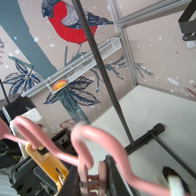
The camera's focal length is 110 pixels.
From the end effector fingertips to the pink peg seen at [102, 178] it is 0.8 inches.
